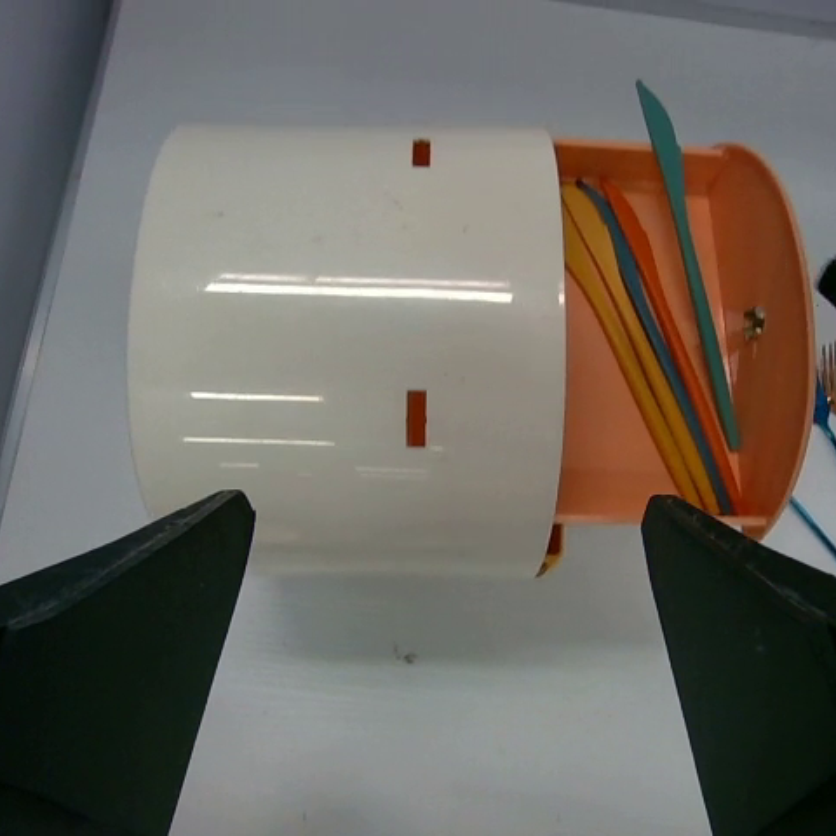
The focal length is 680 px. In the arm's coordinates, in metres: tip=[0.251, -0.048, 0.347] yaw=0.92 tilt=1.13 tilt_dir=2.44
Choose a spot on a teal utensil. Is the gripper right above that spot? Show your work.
Teal utensil: at (662, 134)
Going straight down, the gripper lands at: (427, 549)
Gap right in the picture ≈ 0.111 m
Gap up in the picture ≈ 0.200 m
Picture right, in the arm's axes = (cos(yaw), sin(yaw)) = (cos(0.92), sin(0.92)) = (0.606, 0.796)
Picture up, in the arm's axes = (-sin(yaw), cos(yaw)) = (-0.796, 0.606)
Move = gap right · picture right + gap up · picture up = 0.111 · (0.606, 0.796) + 0.200 · (-0.796, 0.606) = (-0.092, 0.210) m
New position = tip + move = (0.251, -0.048) + (-0.092, 0.210) = (0.159, 0.162) m
Length of the move = √((-0.092)² + 0.210²) = 0.229 m
Lined up (within 0.02 m)? 0.229 ≥ 0.02, so no
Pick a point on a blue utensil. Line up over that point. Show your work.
Blue utensil: at (810, 521)
Going straight down, the gripper lands at: (427, 549)
Gap right in the picture ≈ 0.292 m
Gap up in the picture ≈ 0.038 m
Picture right, in the arm's axes = (cos(yaw), sin(yaw)) = (cos(0.92), sin(0.92)) = (0.606, 0.796)
Picture up, in the arm's axes = (-sin(yaw), cos(yaw)) = (-0.796, 0.606)
Move = gap right · picture right + gap up · picture up = 0.292 · (0.606, 0.796) + 0.038 · (-0.796, 0.606) = (0.147, 0.255) m
New position = tip + move = (0.251, -0.048) + (0.147, 0.255) = (0.398, 0.207) m
Length of the move = √(0.147² + 0.255²) = 0.294 m
Lined up before the move (within 0.02 m)? 0.294 ≥ 0.02, so no
